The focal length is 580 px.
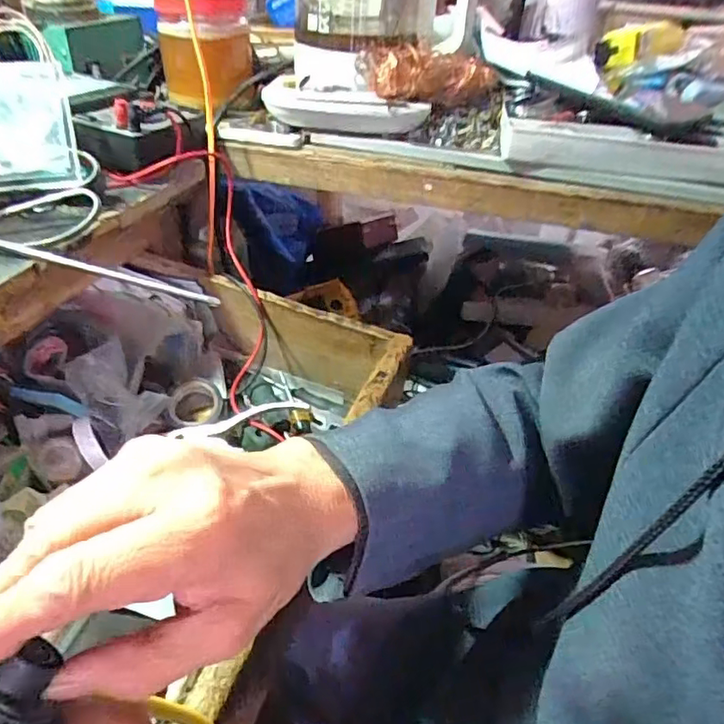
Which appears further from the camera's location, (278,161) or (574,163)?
(278,161)

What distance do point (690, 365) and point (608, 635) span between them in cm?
12.8

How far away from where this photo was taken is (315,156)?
577 mm

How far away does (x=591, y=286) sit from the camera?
877mm

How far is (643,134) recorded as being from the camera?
1.714ft

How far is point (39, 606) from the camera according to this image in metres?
0.168

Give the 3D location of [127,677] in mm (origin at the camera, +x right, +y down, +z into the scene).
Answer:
(-81, 108, 188)

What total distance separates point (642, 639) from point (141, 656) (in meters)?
0.206

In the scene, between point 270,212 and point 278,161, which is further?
point 270,212

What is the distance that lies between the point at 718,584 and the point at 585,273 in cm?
75.4

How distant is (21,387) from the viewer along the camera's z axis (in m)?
0.479

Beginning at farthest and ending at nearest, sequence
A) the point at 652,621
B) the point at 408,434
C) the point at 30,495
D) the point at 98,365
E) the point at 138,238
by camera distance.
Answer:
the point at 138,238, the point at 98,365, the point at 30,495, the point at 408,434, the point at 652,621

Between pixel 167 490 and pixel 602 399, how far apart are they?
236mm

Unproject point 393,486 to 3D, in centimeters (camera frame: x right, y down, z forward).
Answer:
(1.5, 6.3, 28.6)

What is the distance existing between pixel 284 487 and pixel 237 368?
13.96 inches

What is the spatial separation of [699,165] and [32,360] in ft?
1.981

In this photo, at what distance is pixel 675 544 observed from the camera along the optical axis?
0.248m

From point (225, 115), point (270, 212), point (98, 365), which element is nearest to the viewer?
point (98, 365)

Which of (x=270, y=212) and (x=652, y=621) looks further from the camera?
(x=270, y=212)

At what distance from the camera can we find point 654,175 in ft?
1.671

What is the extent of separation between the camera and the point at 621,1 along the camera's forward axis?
7.879ft

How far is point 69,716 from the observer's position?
0.194 m

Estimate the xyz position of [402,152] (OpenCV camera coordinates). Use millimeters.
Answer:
(37, -197, 564)
